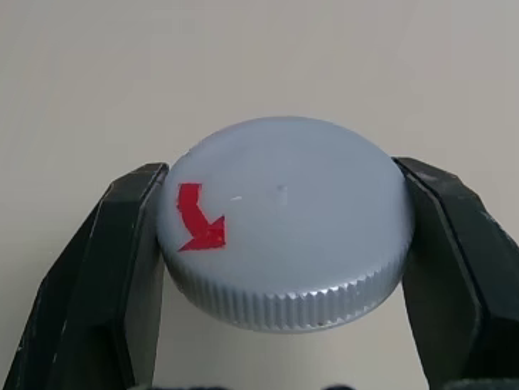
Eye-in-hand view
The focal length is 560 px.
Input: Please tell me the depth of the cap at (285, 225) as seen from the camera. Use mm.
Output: About 102 mm
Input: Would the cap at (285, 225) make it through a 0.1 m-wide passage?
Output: Yes
